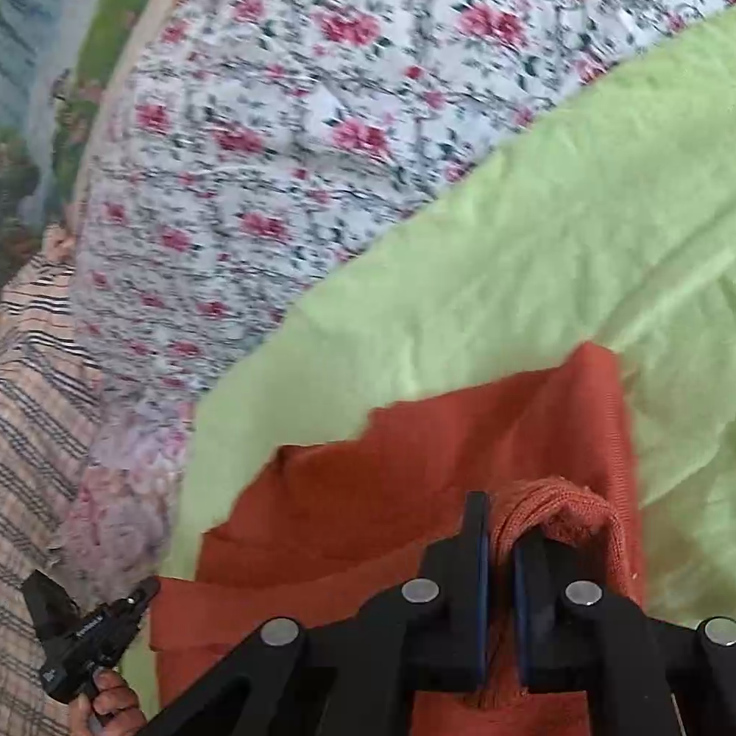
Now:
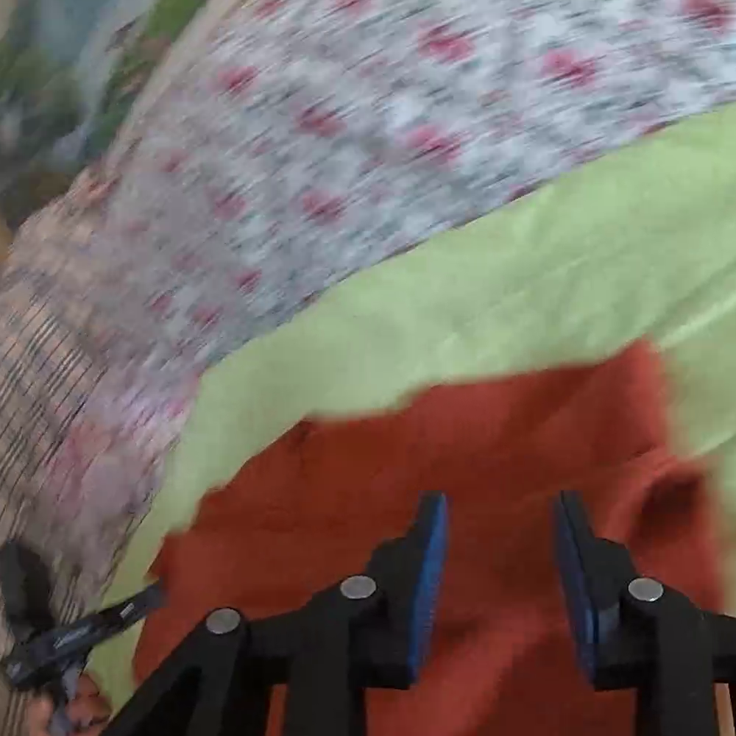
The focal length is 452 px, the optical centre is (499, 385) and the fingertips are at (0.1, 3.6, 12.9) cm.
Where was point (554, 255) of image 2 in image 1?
[505, 234]
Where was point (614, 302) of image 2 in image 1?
[575, 285]
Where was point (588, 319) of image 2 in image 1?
[546, 309]
